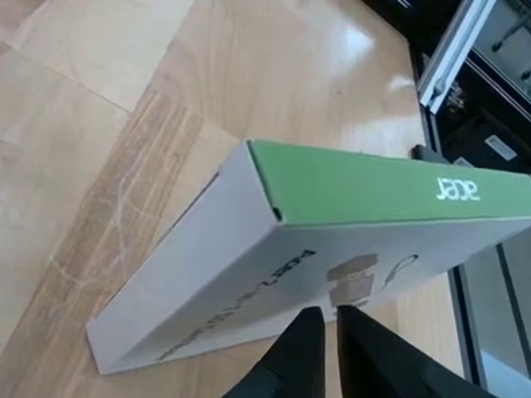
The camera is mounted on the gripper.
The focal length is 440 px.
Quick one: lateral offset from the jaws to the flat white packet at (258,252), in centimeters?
1.5 cm left
